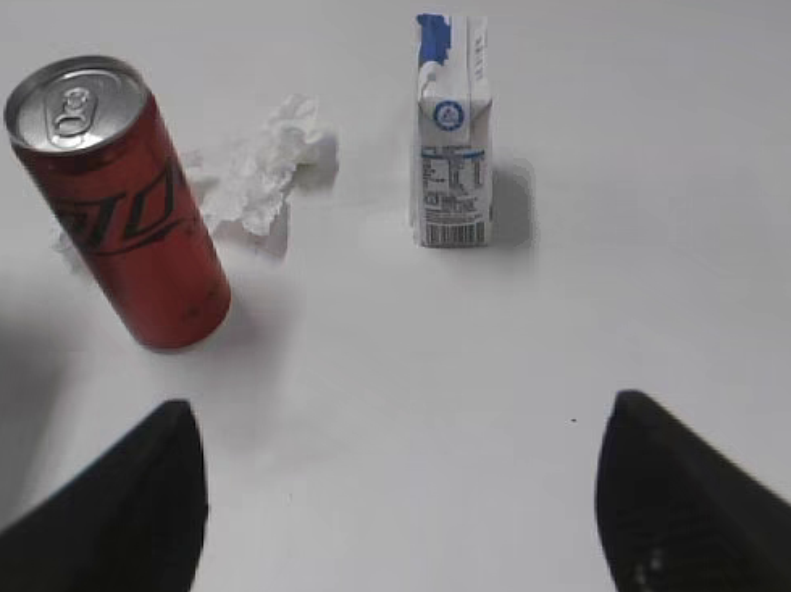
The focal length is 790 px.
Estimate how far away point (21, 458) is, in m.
0.367
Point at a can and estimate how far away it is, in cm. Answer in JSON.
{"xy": [89, 136], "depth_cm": 29.4}
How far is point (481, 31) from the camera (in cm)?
37.6
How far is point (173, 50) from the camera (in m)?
0.532
